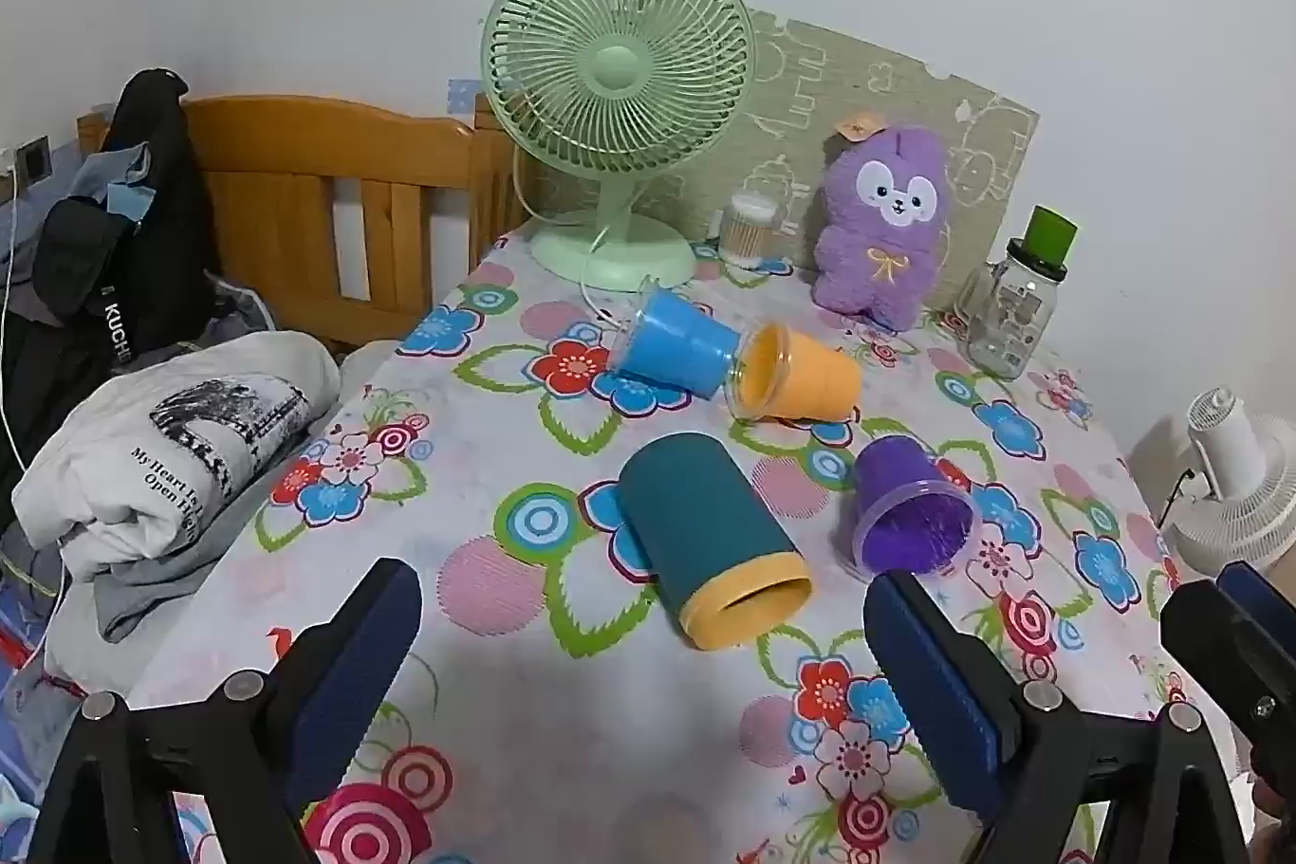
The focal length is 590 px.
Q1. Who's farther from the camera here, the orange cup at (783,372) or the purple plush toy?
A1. purple plush toy

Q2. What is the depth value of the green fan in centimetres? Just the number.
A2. 37.7

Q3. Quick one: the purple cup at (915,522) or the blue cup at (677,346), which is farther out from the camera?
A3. blue cup

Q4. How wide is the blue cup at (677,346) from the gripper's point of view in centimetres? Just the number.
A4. 7.8

